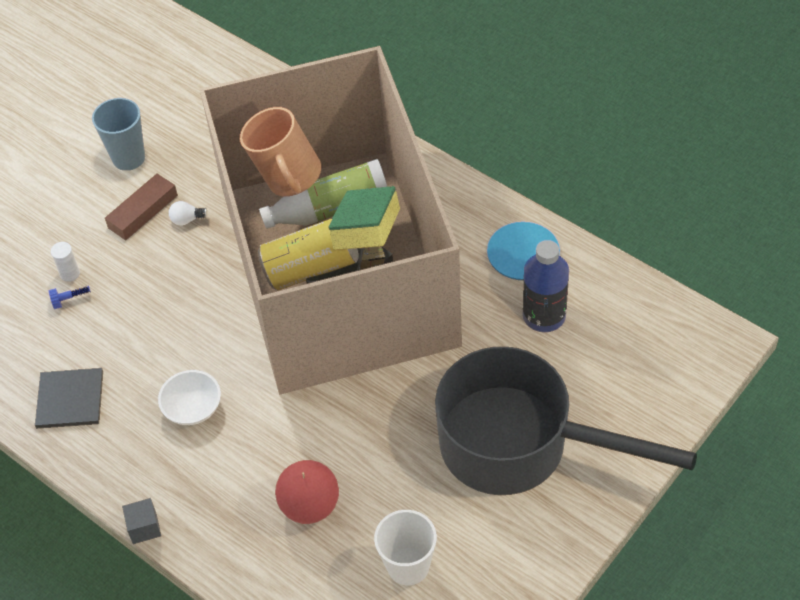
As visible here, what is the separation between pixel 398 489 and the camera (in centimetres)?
190.3

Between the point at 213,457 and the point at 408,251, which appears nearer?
the point at 213,457

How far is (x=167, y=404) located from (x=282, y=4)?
1.758 m

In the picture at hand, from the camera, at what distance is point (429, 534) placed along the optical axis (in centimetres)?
179.8

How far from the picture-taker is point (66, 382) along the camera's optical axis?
2015 mm

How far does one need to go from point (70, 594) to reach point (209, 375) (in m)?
0.852

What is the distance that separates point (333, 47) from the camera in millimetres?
3428

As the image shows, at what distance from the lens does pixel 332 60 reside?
2.058 metres

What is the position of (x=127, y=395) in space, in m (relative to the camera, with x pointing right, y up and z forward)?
(-0.372, -0.131, 2.009)

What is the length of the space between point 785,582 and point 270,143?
1234 mm

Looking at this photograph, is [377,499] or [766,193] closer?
[377,499]

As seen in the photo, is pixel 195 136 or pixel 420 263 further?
pixel 195 136

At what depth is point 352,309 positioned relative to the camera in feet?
6.197

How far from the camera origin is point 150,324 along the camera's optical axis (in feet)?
6.815

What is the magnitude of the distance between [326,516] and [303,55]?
1.779 metres

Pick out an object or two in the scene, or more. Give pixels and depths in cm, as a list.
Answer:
- can (302,256): 194.4 cm
- tile (69,398): 200.0 cm

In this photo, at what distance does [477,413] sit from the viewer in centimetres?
195.9

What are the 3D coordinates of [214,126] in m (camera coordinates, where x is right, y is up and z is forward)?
(-0.264, 0.247, 2.096)
